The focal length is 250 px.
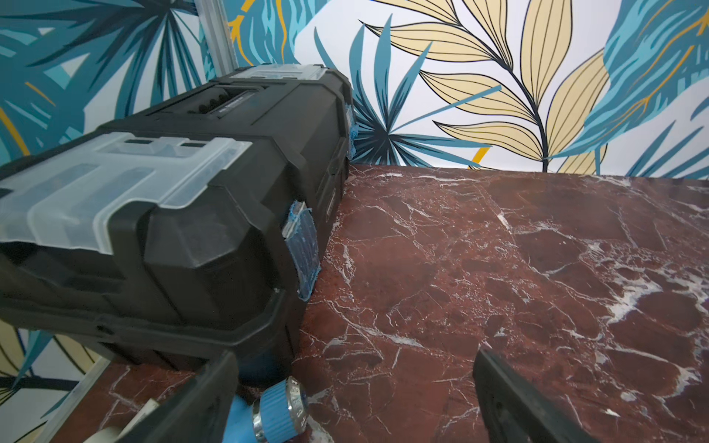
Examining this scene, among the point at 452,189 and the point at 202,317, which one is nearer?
the point at 202,317

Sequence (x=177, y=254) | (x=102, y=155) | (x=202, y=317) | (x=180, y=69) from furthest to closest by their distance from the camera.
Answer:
1. (x=180, y=69)
2. (x=102, y=155)
3. (x=202, y=317)
4. (x=177, y=254)

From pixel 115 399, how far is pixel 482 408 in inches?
12.11

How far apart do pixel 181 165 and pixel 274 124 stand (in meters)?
0.09

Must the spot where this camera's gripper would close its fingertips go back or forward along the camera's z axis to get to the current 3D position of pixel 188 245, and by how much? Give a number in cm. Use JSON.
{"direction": "forward", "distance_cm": 2.8}

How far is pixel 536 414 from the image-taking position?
0.06m

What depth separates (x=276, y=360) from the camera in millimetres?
200

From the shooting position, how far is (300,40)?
17.94 inches

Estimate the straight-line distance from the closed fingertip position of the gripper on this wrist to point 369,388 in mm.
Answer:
166

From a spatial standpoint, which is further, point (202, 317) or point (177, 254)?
point (202, 317)

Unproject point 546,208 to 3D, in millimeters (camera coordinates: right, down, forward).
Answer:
(332, -19, 427)

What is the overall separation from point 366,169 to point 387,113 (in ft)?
0.37

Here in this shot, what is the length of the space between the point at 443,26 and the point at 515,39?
0.13 meters

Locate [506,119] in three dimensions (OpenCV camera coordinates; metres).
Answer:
(0.308, -0.191, 0.501)

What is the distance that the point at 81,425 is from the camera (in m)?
0.21

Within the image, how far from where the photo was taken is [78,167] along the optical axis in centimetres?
15.9

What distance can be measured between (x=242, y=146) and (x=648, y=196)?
0.68 meters

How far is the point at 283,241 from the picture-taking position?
0.17 meters

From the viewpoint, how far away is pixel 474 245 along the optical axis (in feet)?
1.20

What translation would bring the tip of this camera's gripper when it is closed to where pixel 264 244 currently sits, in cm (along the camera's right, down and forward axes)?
(-5.3, -3.7, 5.4)

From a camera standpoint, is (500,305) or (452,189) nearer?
(500,305)

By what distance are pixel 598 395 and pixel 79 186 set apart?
0.42 m

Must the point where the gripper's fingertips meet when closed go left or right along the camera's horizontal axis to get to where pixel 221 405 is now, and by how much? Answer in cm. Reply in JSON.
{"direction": "left", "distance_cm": 4.6}

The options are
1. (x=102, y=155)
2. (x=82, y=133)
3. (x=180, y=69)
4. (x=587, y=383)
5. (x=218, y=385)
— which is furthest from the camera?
(x=180, y=69)

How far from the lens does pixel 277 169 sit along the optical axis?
0.18 m

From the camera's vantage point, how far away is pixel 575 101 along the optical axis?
472 millimetres

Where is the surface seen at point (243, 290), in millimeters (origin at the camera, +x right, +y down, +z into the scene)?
(-63, 38, 142)
